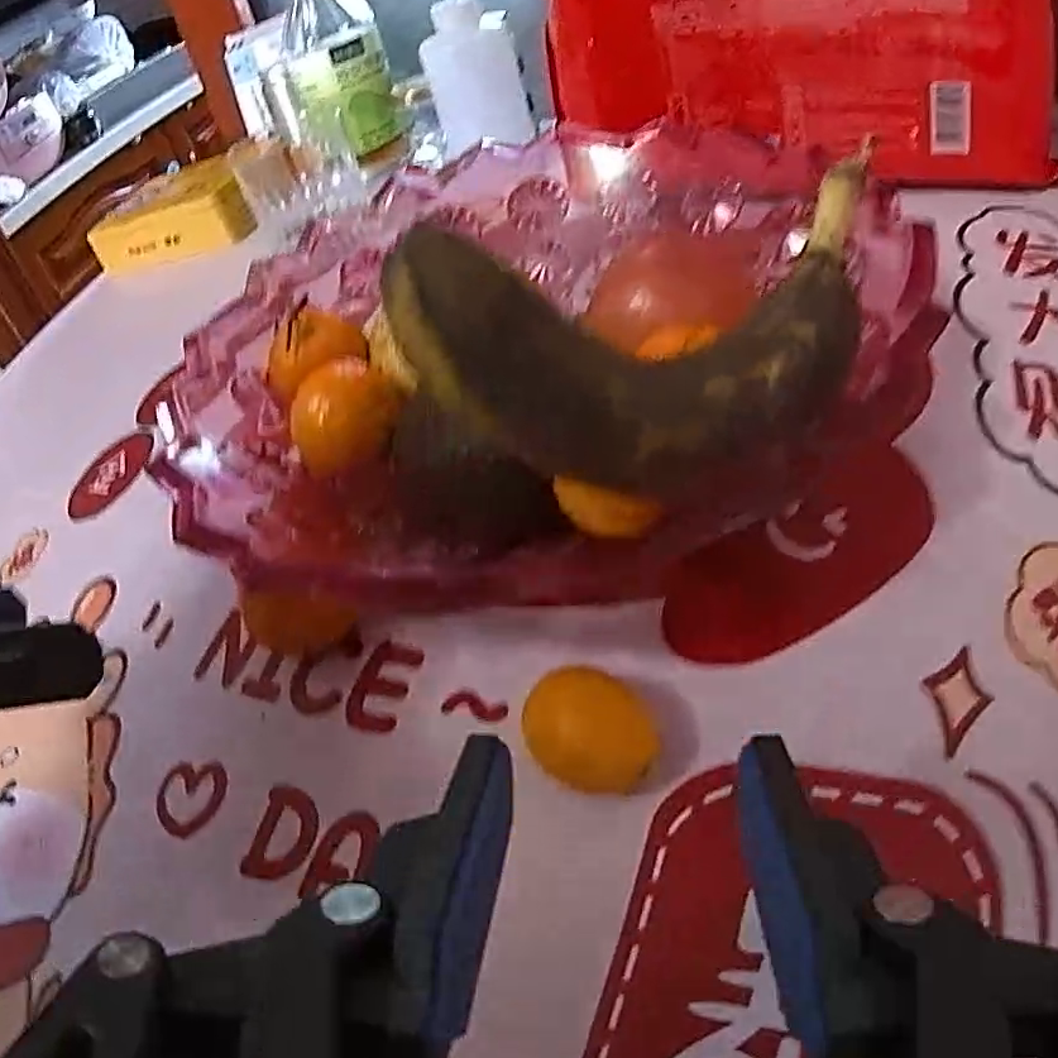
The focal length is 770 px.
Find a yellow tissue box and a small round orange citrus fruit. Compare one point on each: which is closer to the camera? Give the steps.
Yellow tissue box: at (187, 212), depth ≈ 49.0 cm
Small round orange citrus fruit: at (588, 726), depth ≈ 18.5 cm
Compare the depths: 18.5 < 49.0
Answer: small round orange citrus fruit
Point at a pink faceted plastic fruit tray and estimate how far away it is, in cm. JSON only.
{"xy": [566, 201], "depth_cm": 33.4}
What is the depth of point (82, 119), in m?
1.061
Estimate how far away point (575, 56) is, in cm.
34.7
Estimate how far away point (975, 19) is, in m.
0.295
